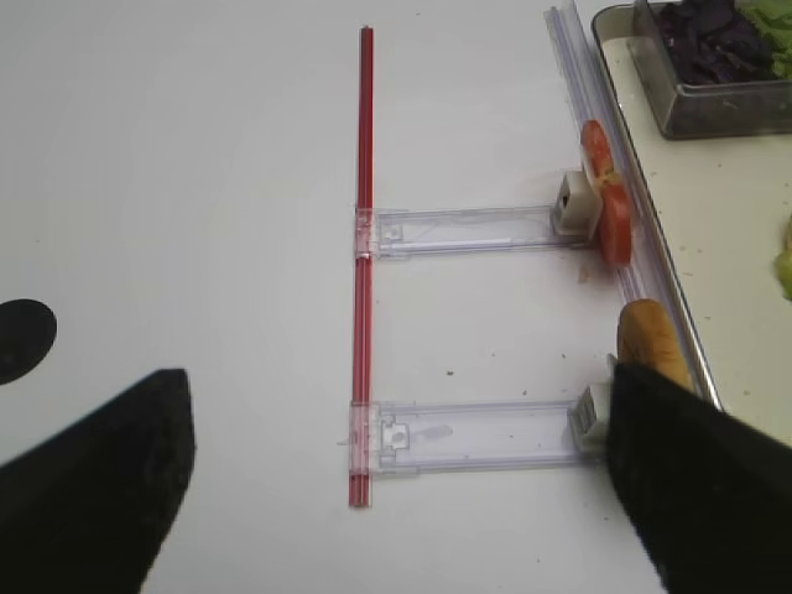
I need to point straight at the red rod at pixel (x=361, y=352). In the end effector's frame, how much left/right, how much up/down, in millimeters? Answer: Move the gripper 20mm left and 107mm down.
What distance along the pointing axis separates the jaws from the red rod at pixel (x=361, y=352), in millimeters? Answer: About 214mm along the axis.
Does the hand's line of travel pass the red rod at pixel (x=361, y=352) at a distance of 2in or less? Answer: no
